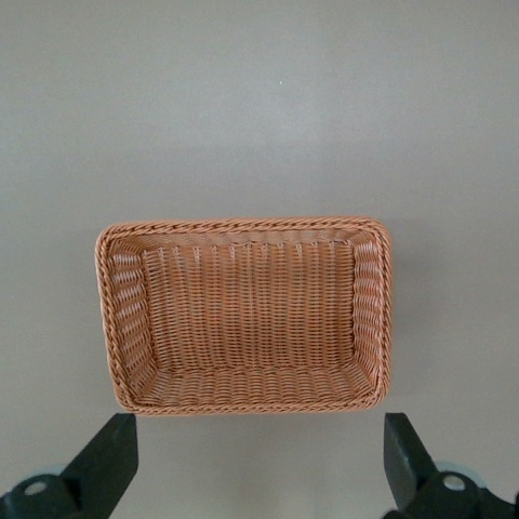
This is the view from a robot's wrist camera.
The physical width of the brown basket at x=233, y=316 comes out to 239 mm.
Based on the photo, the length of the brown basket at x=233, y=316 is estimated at 340 mm.
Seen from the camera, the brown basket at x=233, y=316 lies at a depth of 557 mm.
